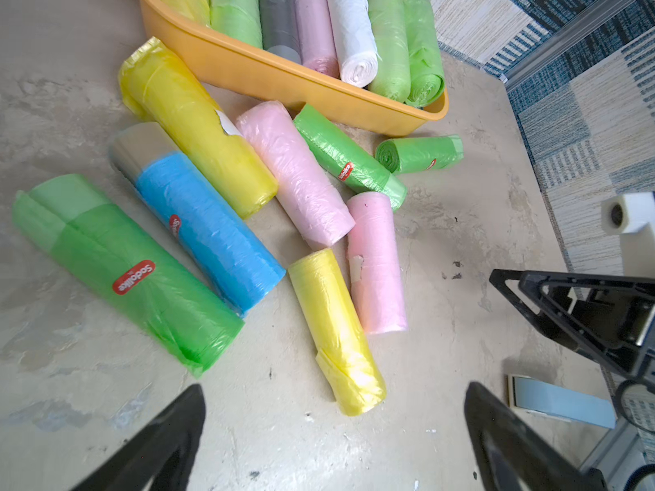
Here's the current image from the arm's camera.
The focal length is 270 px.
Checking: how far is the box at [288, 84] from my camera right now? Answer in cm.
25.5 cm.
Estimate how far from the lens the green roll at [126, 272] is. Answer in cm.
17.3 cm.
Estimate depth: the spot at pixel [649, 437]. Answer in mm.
505 mm.
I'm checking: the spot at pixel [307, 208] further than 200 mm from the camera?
Yes.
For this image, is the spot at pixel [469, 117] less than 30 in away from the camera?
Yes.
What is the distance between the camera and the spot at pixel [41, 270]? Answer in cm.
18.6 cm.
